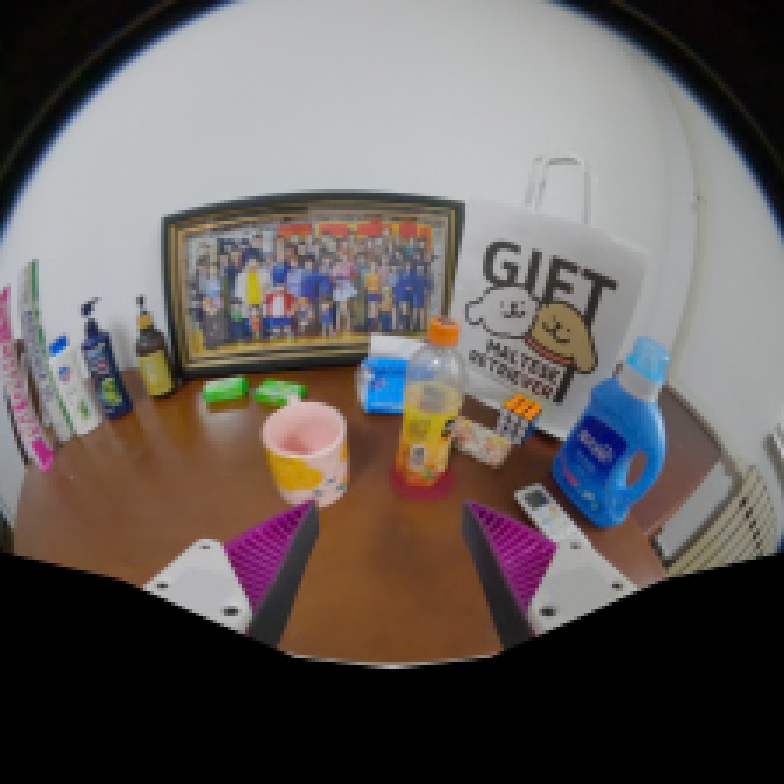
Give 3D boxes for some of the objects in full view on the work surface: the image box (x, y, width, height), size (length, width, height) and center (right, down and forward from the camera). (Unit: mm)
1. pink mug: [259, 396, 91, 112], [95, 94, 93], [-101, 80, 352] mm

